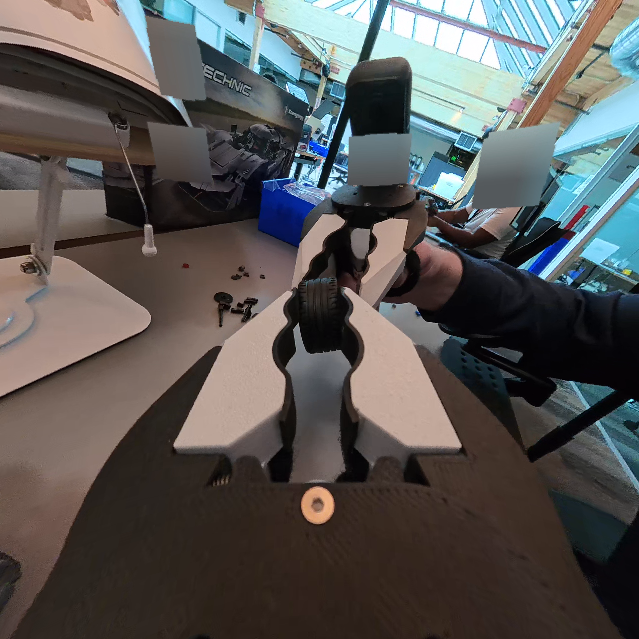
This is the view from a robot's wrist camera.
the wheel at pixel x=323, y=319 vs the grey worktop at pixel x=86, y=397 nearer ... wheel
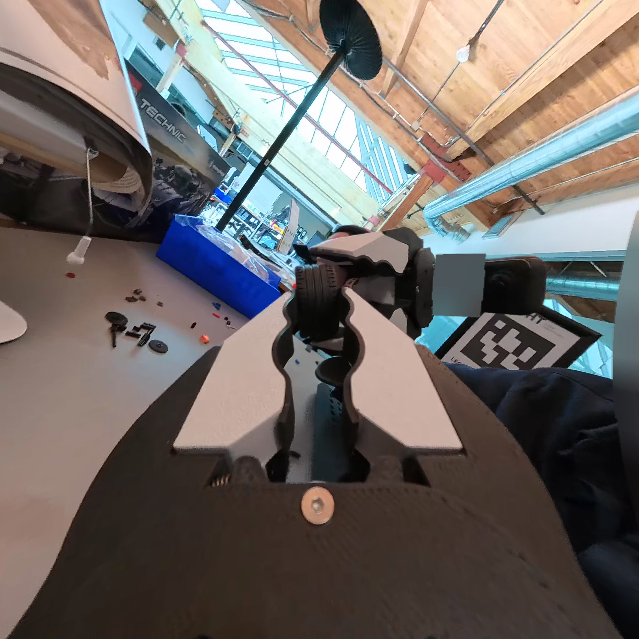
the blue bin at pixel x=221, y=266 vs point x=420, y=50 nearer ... blue bin at pixel x=221, y=266
